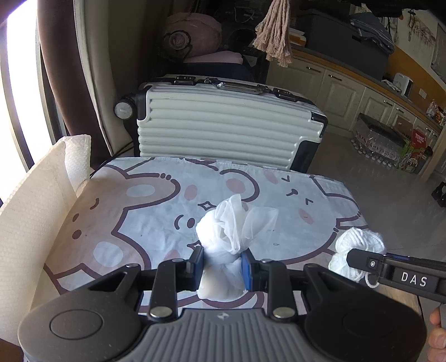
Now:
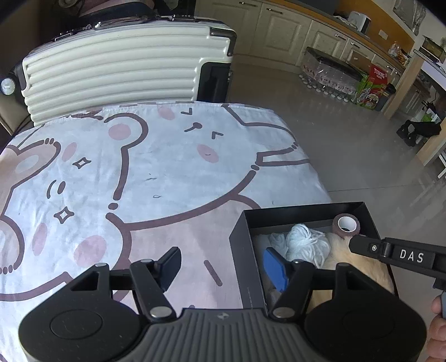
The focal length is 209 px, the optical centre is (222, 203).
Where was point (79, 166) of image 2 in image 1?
[205, 208]
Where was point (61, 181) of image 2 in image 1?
[189, 218]
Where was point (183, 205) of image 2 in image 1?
[294, 252]
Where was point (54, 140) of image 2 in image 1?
[171, 177]
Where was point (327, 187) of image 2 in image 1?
hidden
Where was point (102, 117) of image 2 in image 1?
[217, 169]
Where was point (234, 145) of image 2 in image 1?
[322, 211]
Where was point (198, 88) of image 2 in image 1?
[293, 159]
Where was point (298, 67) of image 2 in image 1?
[350, 132]
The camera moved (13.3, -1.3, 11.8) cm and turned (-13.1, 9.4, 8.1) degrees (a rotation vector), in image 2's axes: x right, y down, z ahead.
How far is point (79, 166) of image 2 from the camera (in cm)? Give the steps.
In image 1: (205, 208)
Lens distortion: too large to triangulate
Estimated depth ≈ 28.8 cm
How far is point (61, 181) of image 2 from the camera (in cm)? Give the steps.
In image 1: (189, 218)
Lens distortion: too large to triangulate
Estimated depth ≈ 26.6 cm
